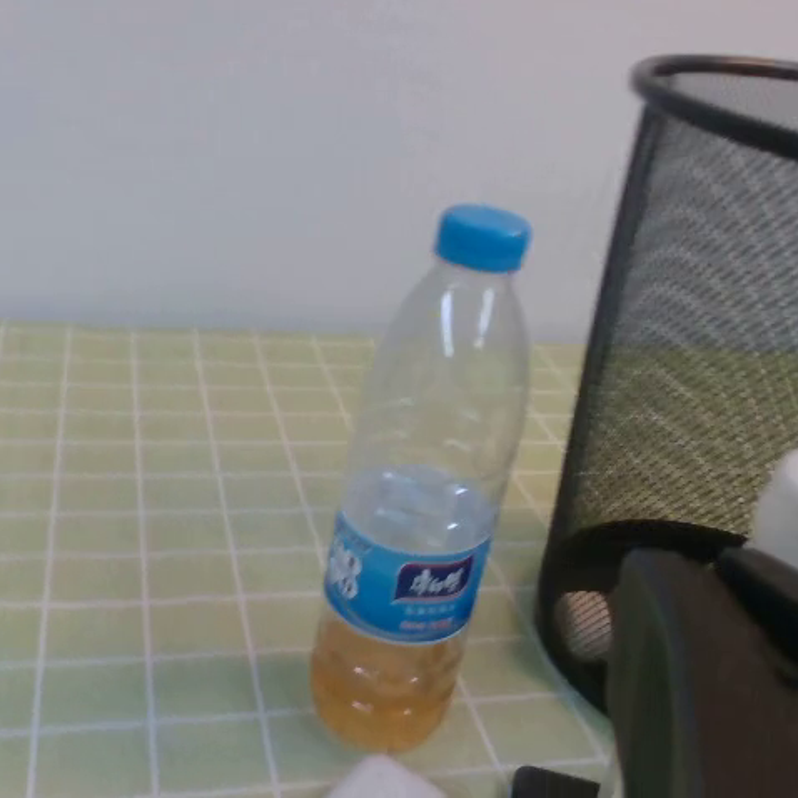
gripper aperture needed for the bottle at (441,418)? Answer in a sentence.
From the image, the width of the bottle at (441,418) is estimated at 5.8 cm.
